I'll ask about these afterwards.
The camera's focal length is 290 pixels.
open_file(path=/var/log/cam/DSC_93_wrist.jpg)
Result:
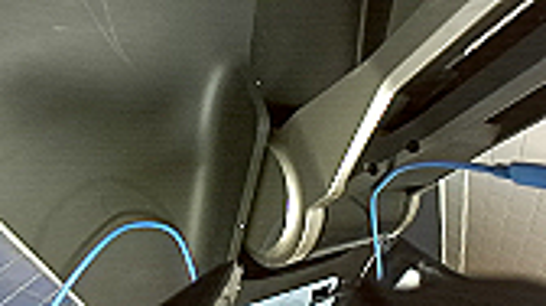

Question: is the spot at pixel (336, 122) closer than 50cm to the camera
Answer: yes

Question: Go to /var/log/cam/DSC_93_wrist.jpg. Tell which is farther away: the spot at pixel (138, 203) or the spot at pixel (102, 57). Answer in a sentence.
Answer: The spot at pixel (138, 203) sits farther back.

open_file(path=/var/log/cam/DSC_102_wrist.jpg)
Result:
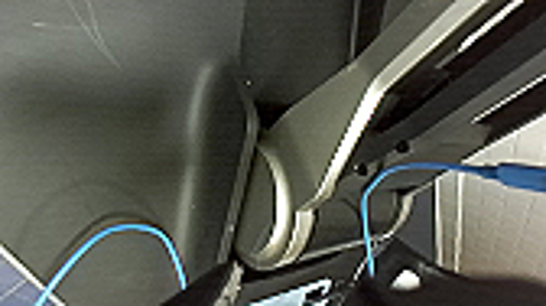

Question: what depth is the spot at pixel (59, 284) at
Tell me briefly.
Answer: 22.2cm from the camera.

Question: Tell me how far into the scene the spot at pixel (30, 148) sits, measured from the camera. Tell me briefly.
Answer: Estimated at 19.3cm.

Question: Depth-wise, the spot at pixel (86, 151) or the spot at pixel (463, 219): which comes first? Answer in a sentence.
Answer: The closer one is the spot at pixel (86, 151).

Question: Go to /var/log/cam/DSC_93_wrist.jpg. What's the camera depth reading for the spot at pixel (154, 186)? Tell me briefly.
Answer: 24.8cm from the camera.

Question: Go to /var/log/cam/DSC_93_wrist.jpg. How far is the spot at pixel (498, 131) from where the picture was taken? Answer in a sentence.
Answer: That's 22.2cm.

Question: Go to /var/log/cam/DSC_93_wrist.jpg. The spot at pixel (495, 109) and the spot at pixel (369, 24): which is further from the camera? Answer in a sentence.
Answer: That's the spot at pixel (369, 24).

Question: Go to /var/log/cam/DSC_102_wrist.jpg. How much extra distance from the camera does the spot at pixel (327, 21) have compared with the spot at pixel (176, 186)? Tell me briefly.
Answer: Close to 9.3cm.

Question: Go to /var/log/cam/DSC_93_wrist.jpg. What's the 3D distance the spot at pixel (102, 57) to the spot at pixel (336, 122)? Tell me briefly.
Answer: 17.2cm

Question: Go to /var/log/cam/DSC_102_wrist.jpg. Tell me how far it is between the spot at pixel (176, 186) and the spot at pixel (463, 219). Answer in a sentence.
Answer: They're about 165.6cm apart.

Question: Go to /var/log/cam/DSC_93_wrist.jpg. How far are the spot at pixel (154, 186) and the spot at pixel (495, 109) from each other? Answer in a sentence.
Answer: It's about 24.6cm.

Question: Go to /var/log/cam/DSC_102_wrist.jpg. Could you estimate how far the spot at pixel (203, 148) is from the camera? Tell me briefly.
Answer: Looks like 25.6cm.

